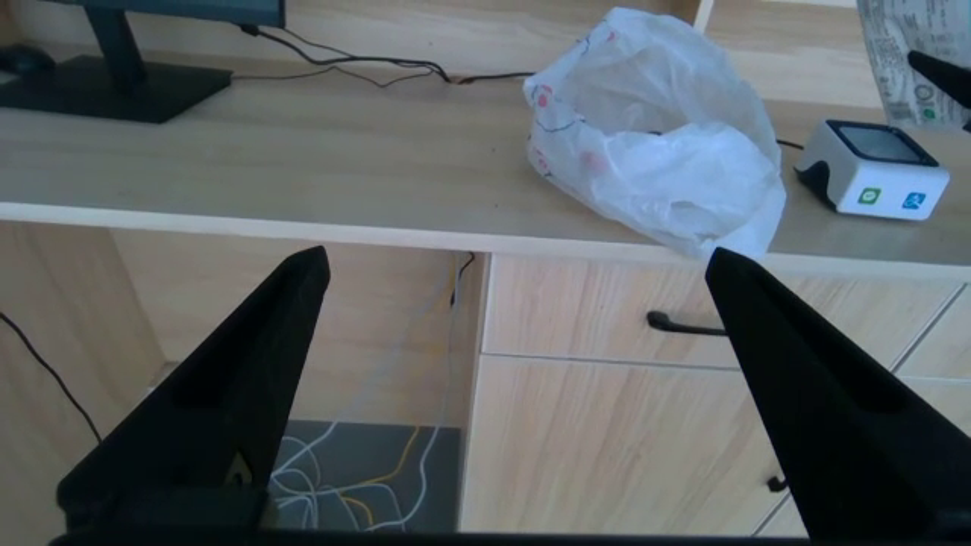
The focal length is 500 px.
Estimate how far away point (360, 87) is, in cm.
73.6
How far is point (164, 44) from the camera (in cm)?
78.0
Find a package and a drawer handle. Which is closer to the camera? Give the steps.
Package: pixel (678, 181), depth ≈ 40.0 cm
Drawer handle: pixel (659, 320), depth ≈ 49.4 cm
Compare the depths: 40.0 < 49.4
Answer: package
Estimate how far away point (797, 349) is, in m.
0.097
